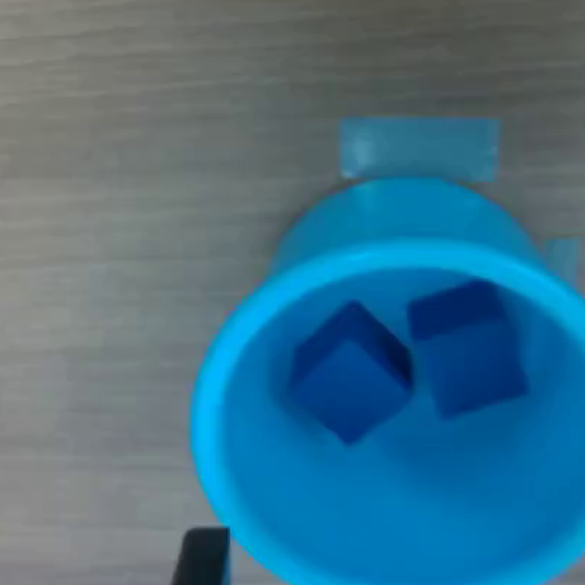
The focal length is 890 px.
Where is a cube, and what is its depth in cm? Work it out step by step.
Position in the image: (351, 371)
Endpoints: (311, 416), (391, 335)
Size in pixels = √((391 - 311)² + (416 - 335)²) = 114 px
Real size ≈ 3.3 cm
Depth = focal length · real size / size in pixels = 890 · 3.3 / 114 = 25.8 cm
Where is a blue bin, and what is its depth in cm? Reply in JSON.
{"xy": [484, 500], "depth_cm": 23.8}
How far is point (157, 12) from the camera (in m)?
0.242
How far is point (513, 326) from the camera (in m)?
0.252
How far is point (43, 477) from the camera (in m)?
0.306
